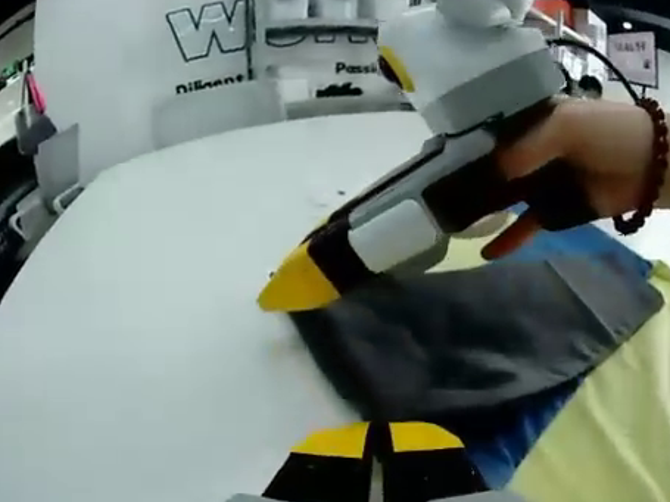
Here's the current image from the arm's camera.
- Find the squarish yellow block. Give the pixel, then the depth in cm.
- Squarish yellow block not found.
- Work out how far point (557, 351) is from the camera's viewpoint.
- 14 cm.
- Which is further into the scene, point (499, 470) or the dark grey garment near (471, 333)?
- The dark grey garment near (471, 333).
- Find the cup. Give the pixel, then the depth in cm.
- Cup not found.
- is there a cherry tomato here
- No.
- Point (430, 131) closer than point (167, 376)?
- No.
